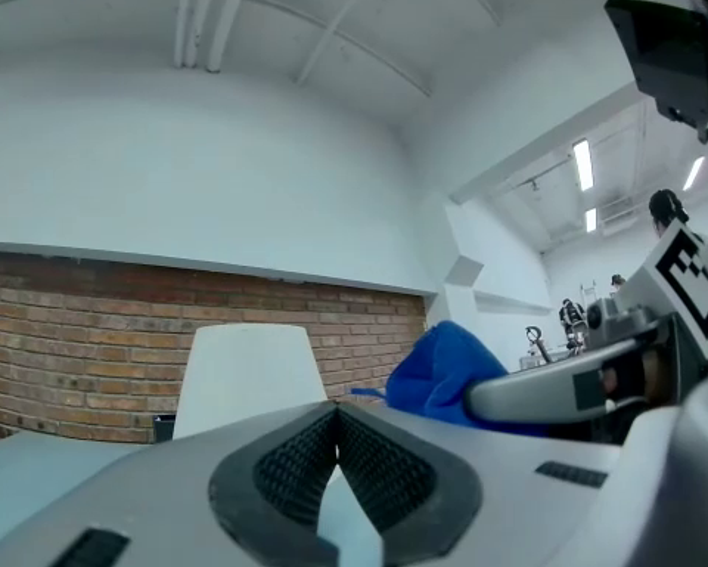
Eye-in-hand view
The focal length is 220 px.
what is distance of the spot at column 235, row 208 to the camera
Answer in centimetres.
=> about 86.0 cm
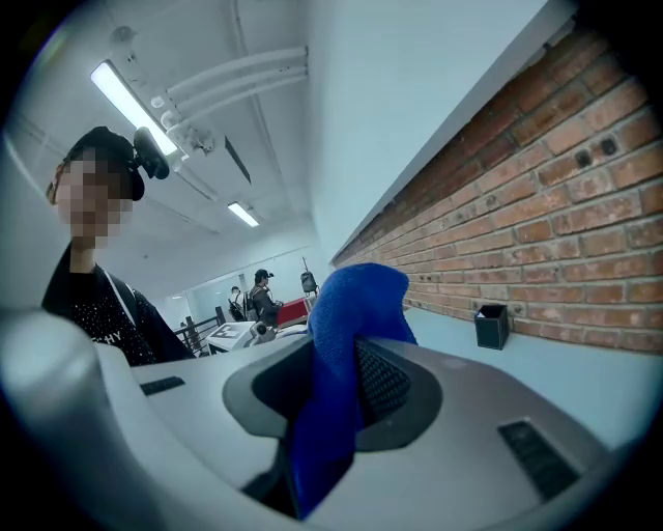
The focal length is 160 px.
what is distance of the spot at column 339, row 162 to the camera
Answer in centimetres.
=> about 107.8 cm
